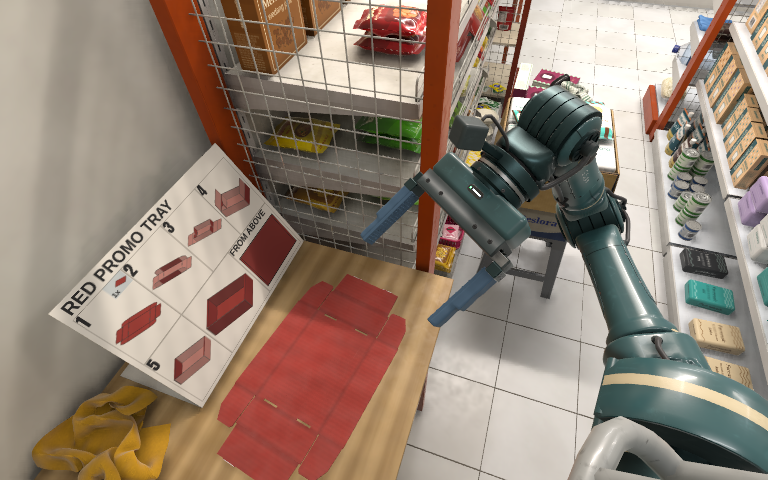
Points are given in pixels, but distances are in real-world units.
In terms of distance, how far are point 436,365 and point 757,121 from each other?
1614 millimetres

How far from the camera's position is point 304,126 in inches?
39.10

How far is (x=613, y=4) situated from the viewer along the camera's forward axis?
3.82 meters

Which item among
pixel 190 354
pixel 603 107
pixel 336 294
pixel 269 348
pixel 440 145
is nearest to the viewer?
pixel 440 145

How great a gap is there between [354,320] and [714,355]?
147.9 cm

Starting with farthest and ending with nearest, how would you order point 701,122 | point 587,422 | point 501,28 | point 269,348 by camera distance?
point 501,28 → point 701,122 → point 587,422 → point 269,348

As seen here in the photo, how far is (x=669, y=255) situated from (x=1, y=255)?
7.282 feet

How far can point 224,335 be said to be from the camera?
0.81 m

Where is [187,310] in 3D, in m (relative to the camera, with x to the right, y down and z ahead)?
(-0.362, 0.130, 0.760)

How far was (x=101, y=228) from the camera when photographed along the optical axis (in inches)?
28.36

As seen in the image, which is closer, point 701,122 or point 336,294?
point 336,294

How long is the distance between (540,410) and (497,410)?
0.16m

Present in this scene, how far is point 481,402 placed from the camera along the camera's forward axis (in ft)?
5.09

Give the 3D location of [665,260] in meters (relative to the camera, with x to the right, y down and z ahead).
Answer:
(1.307, 0.095, 1.915)

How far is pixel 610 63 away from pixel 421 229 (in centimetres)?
310.2

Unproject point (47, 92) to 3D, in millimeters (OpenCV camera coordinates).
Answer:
(-480, -210, 588)

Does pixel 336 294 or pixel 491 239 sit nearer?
pixel 491 239

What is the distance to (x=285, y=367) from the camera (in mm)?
808

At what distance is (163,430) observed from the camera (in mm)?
740

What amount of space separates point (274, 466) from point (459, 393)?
1020 millimetres

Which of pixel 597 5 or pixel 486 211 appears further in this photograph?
pixel 597 5

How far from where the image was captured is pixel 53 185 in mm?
626

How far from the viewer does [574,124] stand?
366mm
